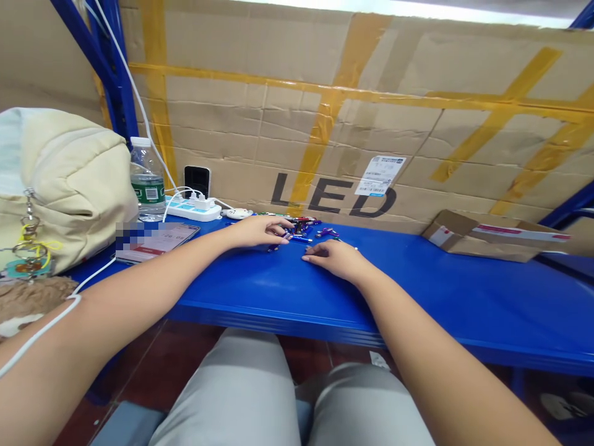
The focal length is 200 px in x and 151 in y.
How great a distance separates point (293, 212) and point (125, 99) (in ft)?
1.728

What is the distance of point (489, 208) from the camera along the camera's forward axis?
651 millimetres

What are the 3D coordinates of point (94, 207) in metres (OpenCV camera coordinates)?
(-0.210, -0.021, 0.164)

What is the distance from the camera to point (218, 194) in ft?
1.789

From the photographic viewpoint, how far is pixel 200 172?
530mm

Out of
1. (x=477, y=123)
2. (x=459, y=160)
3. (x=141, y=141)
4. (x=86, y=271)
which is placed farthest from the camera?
(x=459, y=160)

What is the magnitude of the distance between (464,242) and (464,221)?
0.069 metres

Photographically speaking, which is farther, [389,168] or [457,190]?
[457,190]

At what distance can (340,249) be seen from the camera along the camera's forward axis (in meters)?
0.342

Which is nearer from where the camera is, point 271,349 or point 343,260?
point 343,260

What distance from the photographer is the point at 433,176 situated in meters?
0.562

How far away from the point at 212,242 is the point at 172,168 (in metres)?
0.374

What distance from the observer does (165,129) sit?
1.352ft

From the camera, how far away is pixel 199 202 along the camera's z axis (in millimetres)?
443

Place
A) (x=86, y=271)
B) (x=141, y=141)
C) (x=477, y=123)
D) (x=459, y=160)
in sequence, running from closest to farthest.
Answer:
(x=86, y=271) → (x=141, y=141) → (x=477, y=123) → (x=459, y=160)

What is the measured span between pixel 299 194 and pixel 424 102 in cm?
34.3

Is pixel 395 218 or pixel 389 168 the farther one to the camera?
pixel 395 218

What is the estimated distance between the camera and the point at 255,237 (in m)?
0.314

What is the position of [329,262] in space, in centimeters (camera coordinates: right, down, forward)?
(5.0, 8.5, 34.0)

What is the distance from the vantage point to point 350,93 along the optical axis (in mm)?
436

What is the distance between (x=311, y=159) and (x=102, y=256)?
505mm

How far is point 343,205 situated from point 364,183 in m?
0.090

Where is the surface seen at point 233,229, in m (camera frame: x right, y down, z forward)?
(-0.100, 0.014, 0.294)
